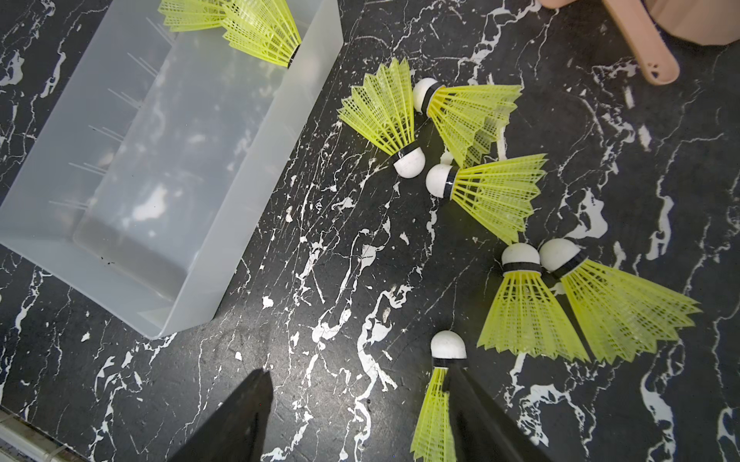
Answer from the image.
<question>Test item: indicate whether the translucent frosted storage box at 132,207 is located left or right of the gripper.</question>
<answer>Left</answer>
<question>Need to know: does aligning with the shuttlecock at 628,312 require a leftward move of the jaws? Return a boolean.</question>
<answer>False</answer>
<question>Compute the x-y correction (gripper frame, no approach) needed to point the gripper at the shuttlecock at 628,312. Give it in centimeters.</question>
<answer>Right 17.3 cm / down 2.9 cm</answer>
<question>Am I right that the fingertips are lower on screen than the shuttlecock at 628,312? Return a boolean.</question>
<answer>True</answer>
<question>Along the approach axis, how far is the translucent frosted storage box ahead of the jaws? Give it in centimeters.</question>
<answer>17.6 cm</answer>
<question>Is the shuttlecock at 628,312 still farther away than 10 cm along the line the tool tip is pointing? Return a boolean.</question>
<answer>False</answer>
